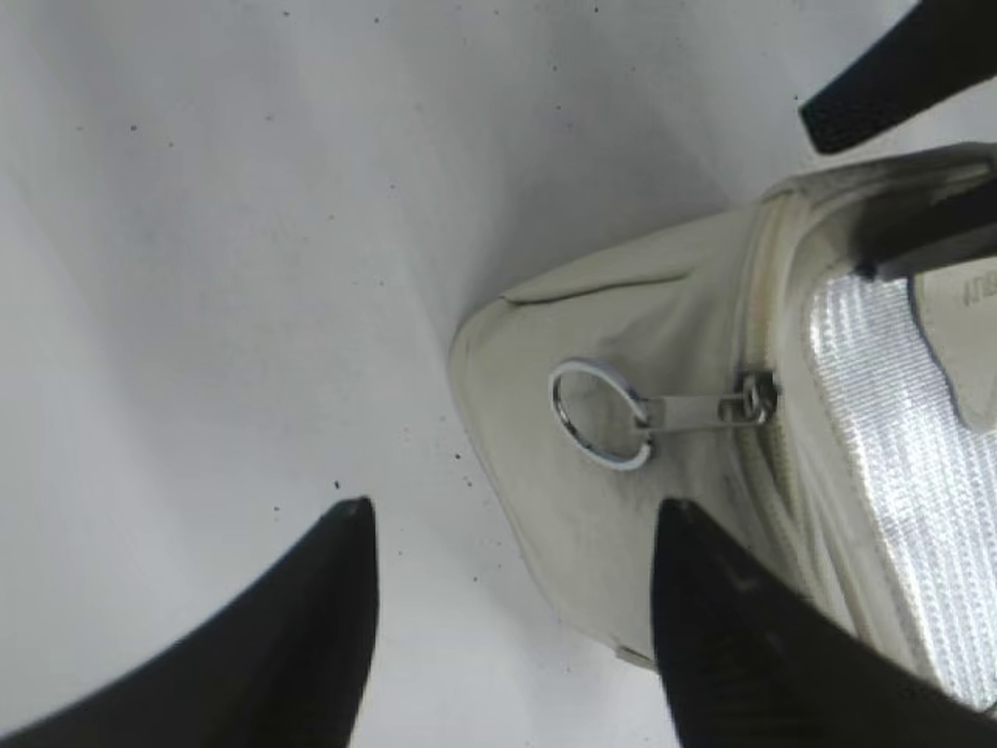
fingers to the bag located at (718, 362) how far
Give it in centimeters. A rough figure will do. 6 cm
